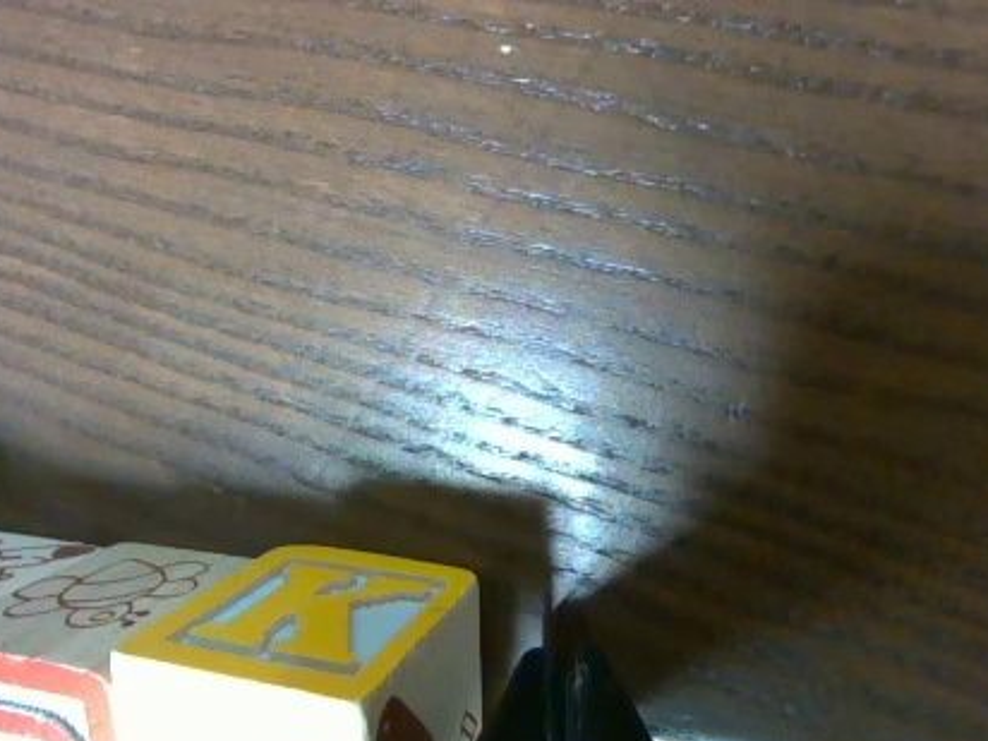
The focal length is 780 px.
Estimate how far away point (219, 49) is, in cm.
9.4
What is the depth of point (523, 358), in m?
0.091
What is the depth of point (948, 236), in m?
0.074
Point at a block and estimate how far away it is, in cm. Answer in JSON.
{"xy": [296, 691], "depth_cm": 7.3}
